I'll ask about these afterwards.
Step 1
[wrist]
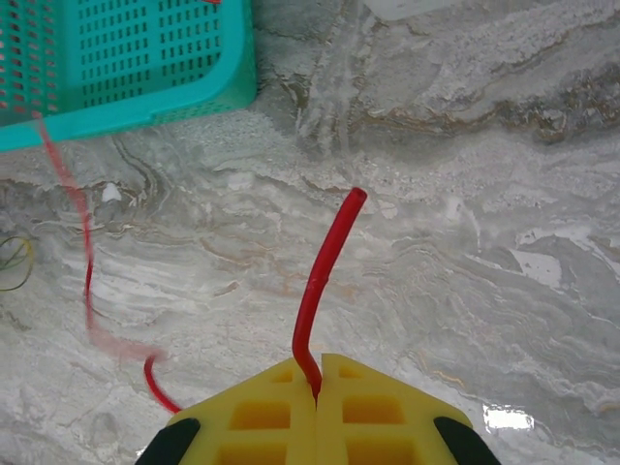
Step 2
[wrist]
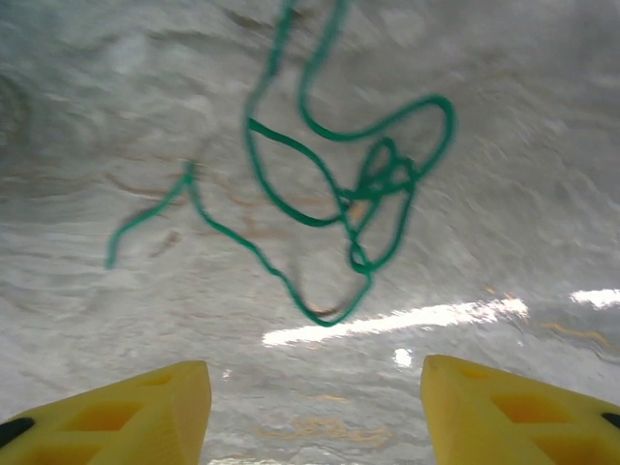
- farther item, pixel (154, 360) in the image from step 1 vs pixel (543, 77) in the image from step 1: pixel (154, 360) in the image from step 1
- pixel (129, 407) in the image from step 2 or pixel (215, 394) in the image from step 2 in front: pixel (129, 407) in the image from step 2
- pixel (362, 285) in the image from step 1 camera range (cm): 29.0
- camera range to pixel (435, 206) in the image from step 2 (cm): 14.7
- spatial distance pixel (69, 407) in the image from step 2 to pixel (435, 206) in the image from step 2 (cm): 12.8
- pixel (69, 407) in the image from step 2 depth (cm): 6.9
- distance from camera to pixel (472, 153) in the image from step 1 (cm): 27.2
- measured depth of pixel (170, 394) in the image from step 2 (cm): 7.3
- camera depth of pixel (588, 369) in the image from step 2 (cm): 14.3
